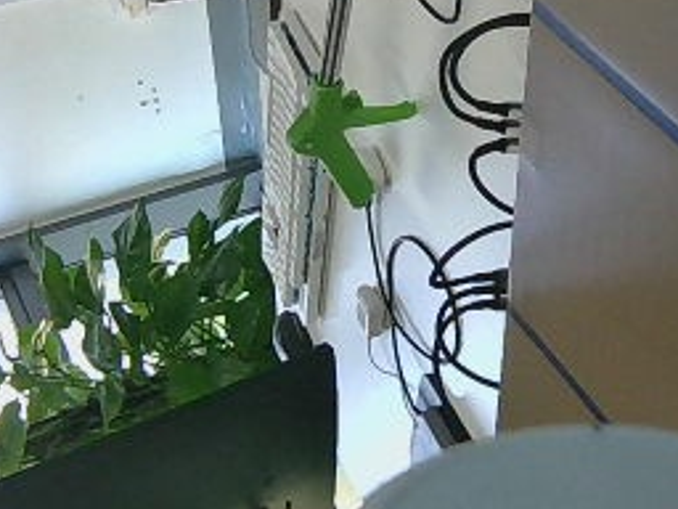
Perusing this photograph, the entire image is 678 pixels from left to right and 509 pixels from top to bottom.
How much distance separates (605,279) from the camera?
71.1cm

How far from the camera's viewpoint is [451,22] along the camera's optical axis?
0.948 m

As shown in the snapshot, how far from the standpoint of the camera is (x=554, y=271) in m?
0.765

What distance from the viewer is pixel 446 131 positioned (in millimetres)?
1025

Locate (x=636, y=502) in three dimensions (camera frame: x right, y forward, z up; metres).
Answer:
(0.030, 0.125, -0.025)

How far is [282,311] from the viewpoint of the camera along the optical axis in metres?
1.641

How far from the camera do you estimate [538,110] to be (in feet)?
2.353

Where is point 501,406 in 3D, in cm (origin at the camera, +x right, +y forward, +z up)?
(12.2, 91.9, -11.4)

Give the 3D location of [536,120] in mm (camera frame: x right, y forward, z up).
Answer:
(117, 725, 80)

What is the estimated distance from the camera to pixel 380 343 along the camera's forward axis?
52.93 inches

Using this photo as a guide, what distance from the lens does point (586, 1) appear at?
2.084 feet

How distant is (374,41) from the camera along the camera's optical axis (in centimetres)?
110.9
